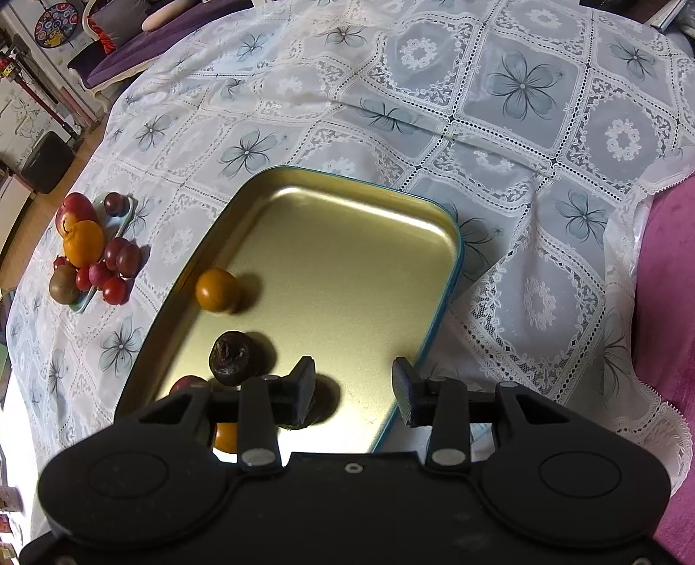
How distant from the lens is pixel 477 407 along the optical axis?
0.085 meters

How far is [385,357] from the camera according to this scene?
0.710 ft

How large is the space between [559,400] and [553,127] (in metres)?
0.263

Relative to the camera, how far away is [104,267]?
0.317 m

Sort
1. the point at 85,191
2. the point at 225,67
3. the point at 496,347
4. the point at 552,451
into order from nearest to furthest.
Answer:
the point at 552,451 < the point at 496,347 < the point at 85,191 < the point at 225,67

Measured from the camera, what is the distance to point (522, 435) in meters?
0.058

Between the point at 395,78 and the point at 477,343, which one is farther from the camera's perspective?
the point at 395,78

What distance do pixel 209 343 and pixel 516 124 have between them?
14.42 inches

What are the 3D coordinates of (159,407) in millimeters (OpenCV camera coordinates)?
(-50, 32, 68)

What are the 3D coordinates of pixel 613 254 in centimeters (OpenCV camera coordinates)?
(24.6, -3.0, 23.6)

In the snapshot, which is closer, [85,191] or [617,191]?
[617,191]

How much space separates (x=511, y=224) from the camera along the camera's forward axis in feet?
0.867

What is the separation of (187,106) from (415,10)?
0.364 m

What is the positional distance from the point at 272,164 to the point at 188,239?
0.118m

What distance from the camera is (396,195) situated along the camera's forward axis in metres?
0.226

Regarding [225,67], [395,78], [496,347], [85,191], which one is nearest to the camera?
[496,347]

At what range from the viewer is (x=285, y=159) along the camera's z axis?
0.317 meters

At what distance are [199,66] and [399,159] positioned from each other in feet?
1.684

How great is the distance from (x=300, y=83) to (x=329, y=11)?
0.663 feet

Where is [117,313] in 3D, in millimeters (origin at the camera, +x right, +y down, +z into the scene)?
(-283, 34, 307)

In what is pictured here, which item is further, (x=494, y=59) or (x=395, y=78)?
(x=395, y=78)

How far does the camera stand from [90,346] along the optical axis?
11.16 inches

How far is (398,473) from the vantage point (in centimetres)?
5.4
